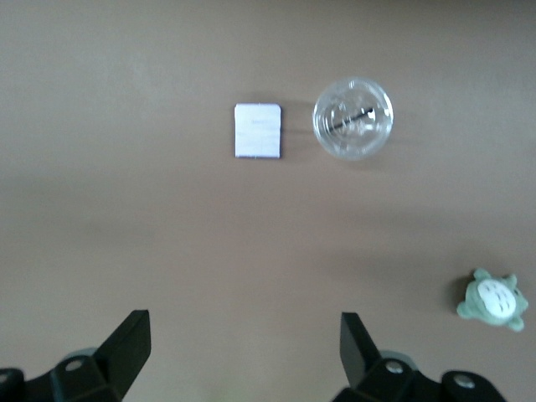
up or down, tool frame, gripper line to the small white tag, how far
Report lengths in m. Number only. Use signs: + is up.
0.150
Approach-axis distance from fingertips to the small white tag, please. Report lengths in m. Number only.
0.393
